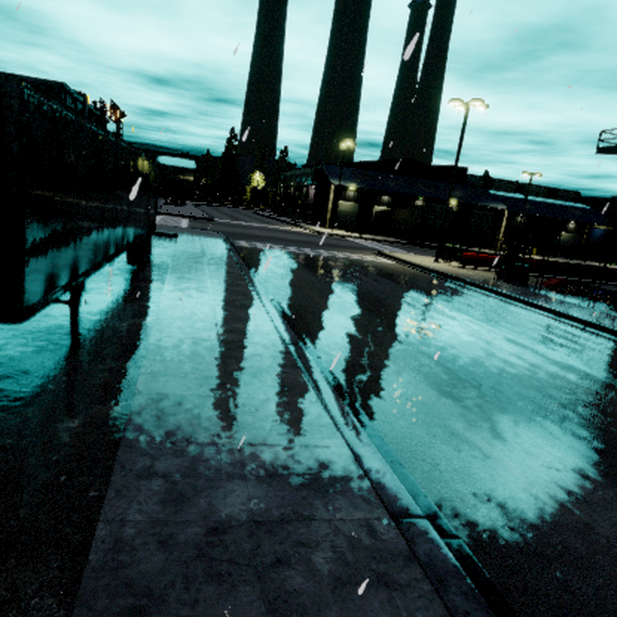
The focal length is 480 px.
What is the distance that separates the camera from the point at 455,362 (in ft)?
34.7

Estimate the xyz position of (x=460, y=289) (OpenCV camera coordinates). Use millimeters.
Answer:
(7031, -888, 22703)

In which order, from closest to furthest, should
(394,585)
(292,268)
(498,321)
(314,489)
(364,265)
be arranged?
(394,585)
(314,489)
(498,321)
(292,268)
(364,265)

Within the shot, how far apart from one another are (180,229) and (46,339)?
73.8 feet

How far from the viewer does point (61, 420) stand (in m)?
5.96

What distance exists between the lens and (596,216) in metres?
77.4

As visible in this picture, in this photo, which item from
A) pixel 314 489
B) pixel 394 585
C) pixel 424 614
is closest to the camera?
pixel 424 614

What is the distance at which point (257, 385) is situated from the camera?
270 inches

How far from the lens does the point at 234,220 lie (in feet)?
176

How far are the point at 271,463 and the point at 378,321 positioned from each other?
8870mm

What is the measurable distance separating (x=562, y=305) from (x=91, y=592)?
20.8m

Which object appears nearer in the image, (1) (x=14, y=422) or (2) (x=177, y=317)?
(1) (x=14, y=422)

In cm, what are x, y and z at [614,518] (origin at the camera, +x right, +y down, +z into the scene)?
(336, 232, 544)

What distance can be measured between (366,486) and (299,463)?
0.72 metres

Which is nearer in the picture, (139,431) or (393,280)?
(139,431)

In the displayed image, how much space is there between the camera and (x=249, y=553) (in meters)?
3.60

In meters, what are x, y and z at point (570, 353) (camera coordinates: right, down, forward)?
(6.89, 1.19, 13.03)

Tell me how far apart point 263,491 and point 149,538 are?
3.80 feet

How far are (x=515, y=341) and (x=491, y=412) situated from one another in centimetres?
618

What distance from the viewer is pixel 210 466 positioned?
4.66 metres

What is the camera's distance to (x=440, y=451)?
6.34 meters

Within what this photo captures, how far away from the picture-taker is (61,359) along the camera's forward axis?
790cm
